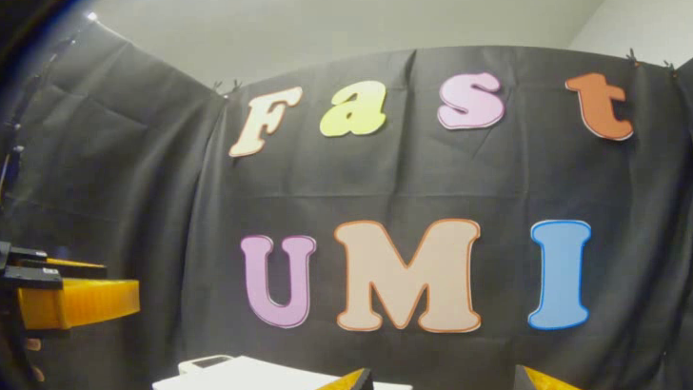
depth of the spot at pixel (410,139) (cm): 83.7
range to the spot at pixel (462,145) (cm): 77.5
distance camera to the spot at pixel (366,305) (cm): 74.3
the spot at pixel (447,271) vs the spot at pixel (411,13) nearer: spot at pixel (447,271)
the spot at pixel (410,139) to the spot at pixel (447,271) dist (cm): 42.3
